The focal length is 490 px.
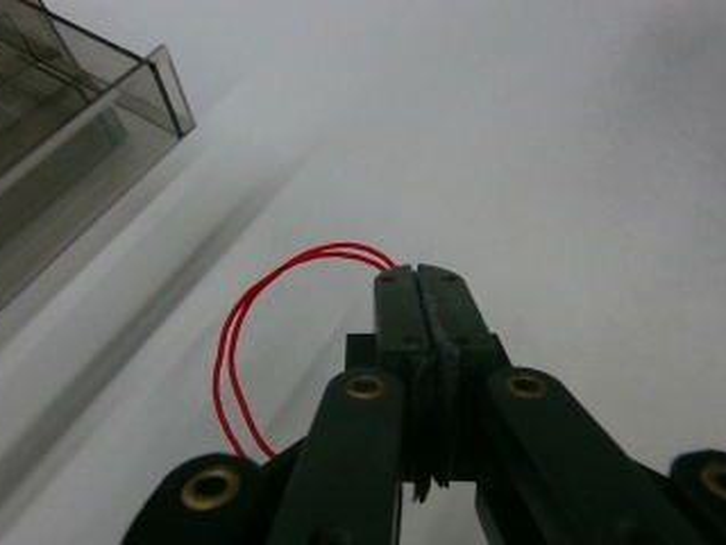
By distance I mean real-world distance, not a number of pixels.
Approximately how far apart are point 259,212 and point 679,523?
6.59 inches

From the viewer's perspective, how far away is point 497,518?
6.5 cm

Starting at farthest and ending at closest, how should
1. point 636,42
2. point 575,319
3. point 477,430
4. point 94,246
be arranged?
point 636,42 > point 94,246 > point 575,319 > point 477,430

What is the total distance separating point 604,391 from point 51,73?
215mm

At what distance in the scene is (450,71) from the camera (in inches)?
8.96

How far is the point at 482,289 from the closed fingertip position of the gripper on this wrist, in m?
0.064

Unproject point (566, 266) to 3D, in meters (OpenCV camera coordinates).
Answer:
(0.073, -0.002, 0.174)

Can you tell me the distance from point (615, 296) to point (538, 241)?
32 mm

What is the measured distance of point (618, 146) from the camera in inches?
7.94

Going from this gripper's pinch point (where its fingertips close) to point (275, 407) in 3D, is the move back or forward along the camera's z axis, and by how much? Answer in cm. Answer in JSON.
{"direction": "forward", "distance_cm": 3.9}

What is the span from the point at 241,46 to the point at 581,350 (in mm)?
206

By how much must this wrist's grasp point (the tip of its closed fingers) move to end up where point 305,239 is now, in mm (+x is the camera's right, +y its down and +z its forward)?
(-34, -20, 70)

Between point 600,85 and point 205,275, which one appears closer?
point 205,275

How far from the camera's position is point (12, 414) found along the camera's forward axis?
153 mm

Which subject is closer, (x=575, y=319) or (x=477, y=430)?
(x=477, y=430)

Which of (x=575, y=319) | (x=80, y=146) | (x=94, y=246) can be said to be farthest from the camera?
(x=94, y=246)

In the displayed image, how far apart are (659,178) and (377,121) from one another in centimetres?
11.7

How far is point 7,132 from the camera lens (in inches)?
6.72

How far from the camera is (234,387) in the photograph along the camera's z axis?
156mm

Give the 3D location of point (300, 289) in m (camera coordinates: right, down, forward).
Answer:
(-0.022, 0.006, 0.173)

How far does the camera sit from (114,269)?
0.179m

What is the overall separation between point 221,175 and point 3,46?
80mm

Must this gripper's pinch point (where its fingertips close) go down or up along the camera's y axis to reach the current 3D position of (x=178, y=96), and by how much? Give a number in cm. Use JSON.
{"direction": "up", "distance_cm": 6.1}

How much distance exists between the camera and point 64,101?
17.8 cm

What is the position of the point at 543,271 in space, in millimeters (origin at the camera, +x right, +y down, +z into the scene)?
(64, 0, 173)

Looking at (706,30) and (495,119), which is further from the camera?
(706,30)

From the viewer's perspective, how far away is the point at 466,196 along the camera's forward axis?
19.1cm
